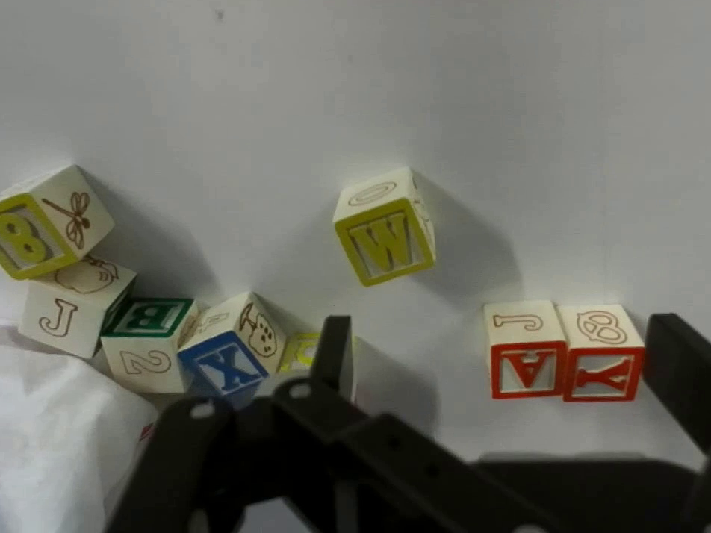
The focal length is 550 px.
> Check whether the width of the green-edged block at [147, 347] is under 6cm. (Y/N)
Y
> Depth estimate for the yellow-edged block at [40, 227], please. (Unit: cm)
19.9
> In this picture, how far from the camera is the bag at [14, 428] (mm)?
200
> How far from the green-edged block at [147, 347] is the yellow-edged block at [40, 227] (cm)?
6.0
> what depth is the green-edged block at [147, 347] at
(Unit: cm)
22.4
